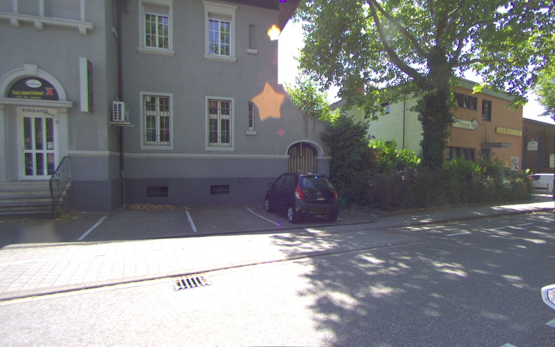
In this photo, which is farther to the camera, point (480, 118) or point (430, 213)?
point (480, 118)

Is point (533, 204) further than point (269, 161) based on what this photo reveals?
Yes

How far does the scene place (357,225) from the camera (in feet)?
26.9

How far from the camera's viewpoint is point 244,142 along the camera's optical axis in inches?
492

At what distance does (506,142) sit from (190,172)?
25067 millimetres

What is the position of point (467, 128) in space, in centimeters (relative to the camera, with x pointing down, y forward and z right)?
(-314, 1987, 1315)

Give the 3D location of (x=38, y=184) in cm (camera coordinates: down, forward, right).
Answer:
(28, 899, -761)

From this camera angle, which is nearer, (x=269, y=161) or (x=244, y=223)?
(x=244, y=223)

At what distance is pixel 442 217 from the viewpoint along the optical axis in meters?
9.75

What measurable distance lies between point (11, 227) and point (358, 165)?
12468mm

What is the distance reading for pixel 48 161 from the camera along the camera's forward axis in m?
9.39

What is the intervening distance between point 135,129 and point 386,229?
9825mm

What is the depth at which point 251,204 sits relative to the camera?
39.7ft

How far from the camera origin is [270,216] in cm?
973

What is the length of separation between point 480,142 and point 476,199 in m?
8.75

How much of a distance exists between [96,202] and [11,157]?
279cm

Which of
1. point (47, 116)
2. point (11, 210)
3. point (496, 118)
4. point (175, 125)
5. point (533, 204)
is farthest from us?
point (496, 118)

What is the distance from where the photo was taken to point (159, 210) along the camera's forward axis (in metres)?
10.1

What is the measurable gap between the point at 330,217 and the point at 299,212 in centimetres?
119

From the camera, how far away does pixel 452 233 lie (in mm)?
7293

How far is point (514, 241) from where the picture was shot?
6565mm

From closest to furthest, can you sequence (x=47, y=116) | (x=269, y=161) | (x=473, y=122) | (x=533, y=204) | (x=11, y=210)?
(x=11, y=210) → (x=47, y=116) → (x=269, y=161) → (x=533, y=204) → (x=473, y=122)

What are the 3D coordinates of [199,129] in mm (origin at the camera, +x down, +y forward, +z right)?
(-1850, 11930, -3363)
